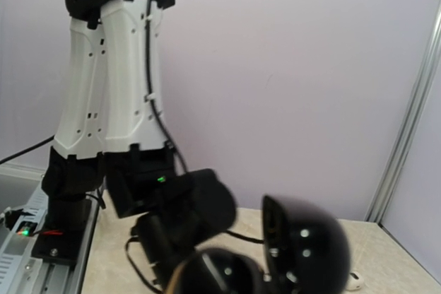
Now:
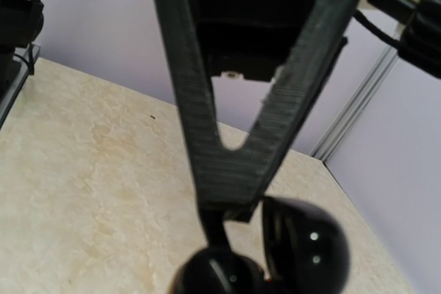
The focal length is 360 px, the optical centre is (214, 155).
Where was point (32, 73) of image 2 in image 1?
[104, 207]
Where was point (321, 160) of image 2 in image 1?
[376, 222]
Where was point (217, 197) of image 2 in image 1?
moved
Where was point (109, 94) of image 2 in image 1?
hidden
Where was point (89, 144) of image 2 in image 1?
hidden
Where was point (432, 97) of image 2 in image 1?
out of view
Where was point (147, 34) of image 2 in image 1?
[192, 150]
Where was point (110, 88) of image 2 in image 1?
hidden
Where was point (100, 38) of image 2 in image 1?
hidden
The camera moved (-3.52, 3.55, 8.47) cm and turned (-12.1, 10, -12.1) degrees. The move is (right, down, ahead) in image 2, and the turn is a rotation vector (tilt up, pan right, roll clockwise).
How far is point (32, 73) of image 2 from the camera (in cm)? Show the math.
Same point in image 1: (104, 207)
Lens distortion: too large to triangulate
Depth by eye ≈ 53.9 cm
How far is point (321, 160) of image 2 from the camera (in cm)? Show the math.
Same point in image 1: (376, 222)
Lens distortion: too large to triangulate
Depth by eye ≈ 96.7 cm
